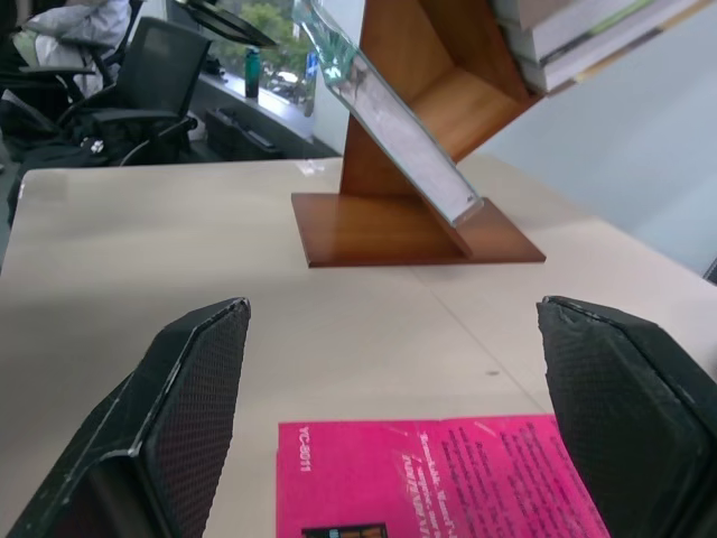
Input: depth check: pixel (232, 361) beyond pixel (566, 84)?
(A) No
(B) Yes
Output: (A)
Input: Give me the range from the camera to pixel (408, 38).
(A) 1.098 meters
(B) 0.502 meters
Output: (B)
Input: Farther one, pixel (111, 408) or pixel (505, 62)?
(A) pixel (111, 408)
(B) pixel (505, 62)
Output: (B)
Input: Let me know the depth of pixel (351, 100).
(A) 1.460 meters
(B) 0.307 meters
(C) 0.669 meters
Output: (B)
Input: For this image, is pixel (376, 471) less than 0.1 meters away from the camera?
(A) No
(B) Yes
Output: (A)
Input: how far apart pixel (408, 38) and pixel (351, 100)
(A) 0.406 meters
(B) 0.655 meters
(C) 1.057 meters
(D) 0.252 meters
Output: (D)
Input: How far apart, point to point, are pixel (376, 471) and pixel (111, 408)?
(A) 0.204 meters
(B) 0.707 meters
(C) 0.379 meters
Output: (A)
